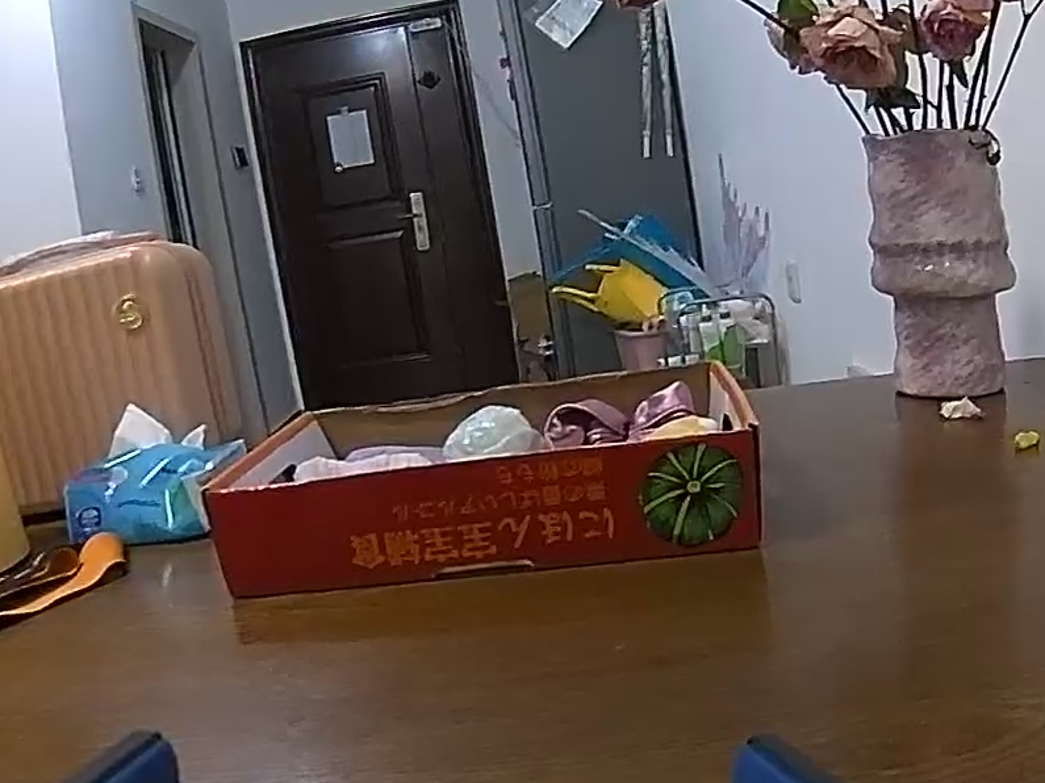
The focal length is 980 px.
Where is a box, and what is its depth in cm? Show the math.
Pixel: (642, 497)
Endpoints: (206, 509), (759, 454)
Span in pixels = sqrt((759 - 206)^2 + (509 - 454)^2) = 556 px
Physical span ≈ 32.0 cm
Depth = focal length * physical span / span in pixels = 980 * 32.0 / 556 = 56.4 cm
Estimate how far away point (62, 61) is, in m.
2.737
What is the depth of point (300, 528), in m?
0.566
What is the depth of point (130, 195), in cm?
328.8
